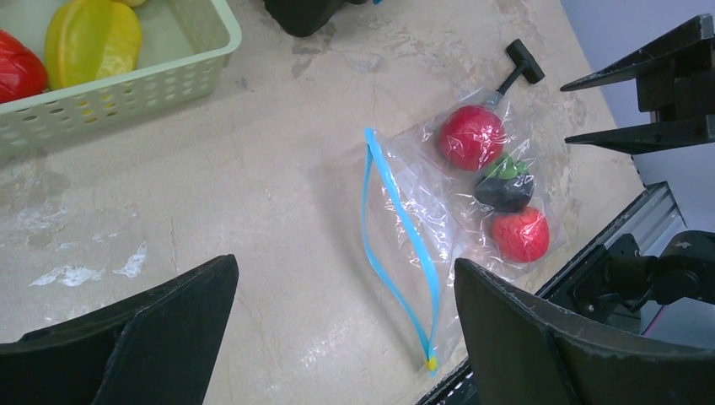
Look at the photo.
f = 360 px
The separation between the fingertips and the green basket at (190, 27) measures 28.9 cm.
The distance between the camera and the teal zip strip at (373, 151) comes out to 32.1 cm.
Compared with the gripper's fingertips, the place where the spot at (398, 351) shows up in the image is lower.
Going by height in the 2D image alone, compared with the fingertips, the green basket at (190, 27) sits higher.
